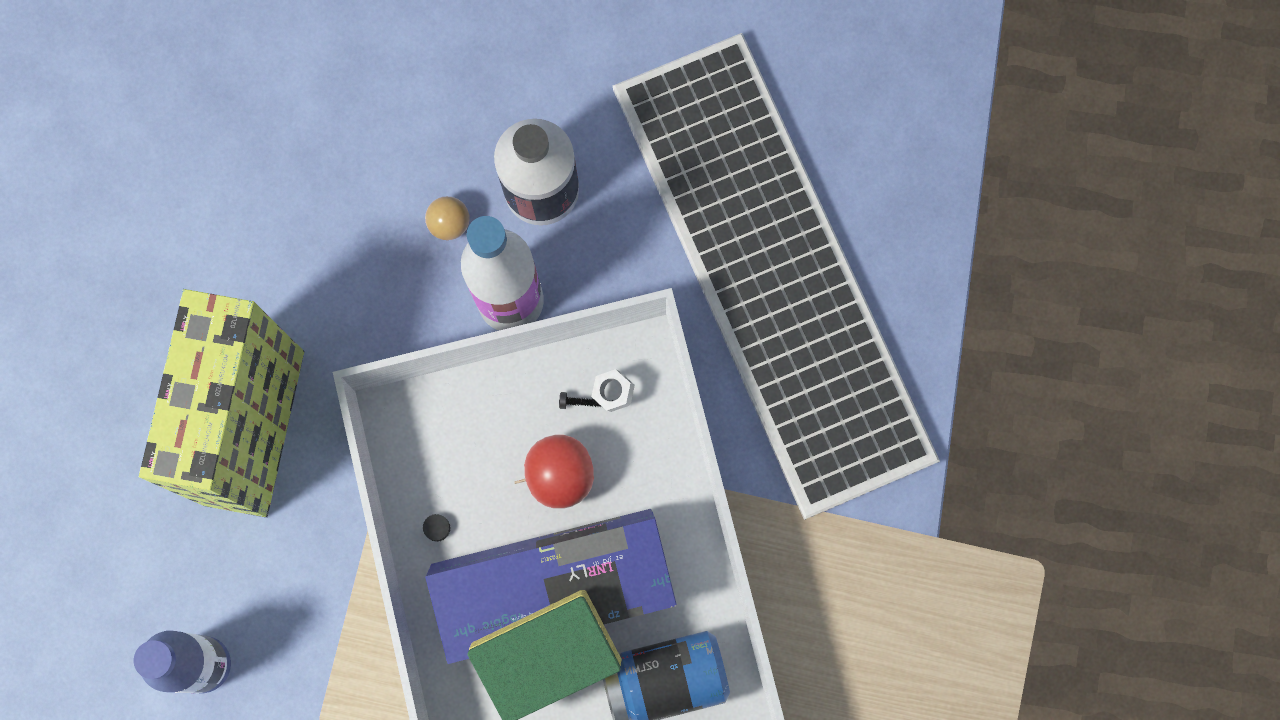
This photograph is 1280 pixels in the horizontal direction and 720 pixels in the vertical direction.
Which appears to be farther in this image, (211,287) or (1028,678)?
(1028,678)

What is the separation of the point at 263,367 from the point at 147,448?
13.0cm

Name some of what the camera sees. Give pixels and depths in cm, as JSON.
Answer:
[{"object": "cap", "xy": [436, 527], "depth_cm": 158.3}, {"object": "bolt", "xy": [576, 401], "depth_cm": 160.4}]

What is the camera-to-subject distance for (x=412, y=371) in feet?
5.24

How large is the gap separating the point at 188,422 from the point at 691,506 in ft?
1.46

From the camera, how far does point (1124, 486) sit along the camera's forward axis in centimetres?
250.2

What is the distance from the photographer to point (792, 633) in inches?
62.06

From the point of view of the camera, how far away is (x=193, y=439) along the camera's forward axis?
55.45 inches

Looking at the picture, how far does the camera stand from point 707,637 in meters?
1.52

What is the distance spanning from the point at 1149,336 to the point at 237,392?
152.1 cm

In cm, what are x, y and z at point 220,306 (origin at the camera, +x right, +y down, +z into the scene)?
(-33.2, -4.2, 142.8)

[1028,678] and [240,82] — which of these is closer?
[240,82]

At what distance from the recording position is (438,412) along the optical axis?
161.5cm

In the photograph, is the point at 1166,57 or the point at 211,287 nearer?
the point at 211,287

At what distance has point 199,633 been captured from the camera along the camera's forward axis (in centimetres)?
158.4

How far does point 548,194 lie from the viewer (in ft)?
5.12

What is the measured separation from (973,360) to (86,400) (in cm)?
133.0

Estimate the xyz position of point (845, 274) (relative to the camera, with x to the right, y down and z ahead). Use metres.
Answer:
(0.185, -0.077, 1.622)
